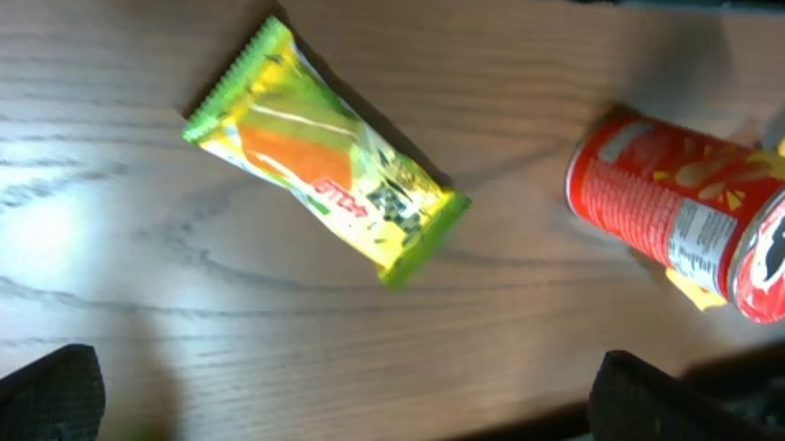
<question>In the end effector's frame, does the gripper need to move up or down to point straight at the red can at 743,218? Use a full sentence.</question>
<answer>For pointing at the red can at 743,218, the required vertical shift in the tool frame is down.</answer>
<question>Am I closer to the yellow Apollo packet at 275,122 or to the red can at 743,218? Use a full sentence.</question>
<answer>Of the yellow Apollo packet at 275,122 and the red can at 743,218, the one with less distance to the fingertips is the yellow Apollo packet.</answer>
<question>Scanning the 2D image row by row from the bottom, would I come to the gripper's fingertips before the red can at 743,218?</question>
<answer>Yes.</answer>
